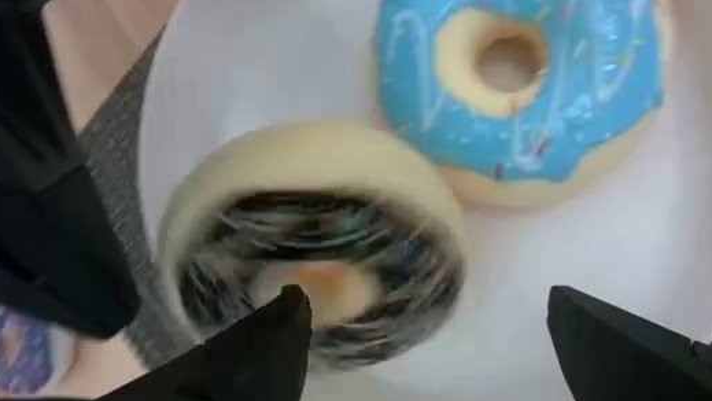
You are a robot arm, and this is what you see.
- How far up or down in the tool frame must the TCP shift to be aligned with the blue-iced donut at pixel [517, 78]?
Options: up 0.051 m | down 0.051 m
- up 0.051 m
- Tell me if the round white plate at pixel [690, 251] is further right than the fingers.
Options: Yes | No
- Yes
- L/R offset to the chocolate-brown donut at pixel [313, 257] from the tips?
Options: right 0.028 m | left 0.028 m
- left 0.028 m
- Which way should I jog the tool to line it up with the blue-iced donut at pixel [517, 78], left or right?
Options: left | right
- right
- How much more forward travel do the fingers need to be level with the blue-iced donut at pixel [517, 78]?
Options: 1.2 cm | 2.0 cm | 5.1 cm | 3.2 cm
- 3.2 cm
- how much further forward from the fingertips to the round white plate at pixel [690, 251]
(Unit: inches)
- 0.6 in
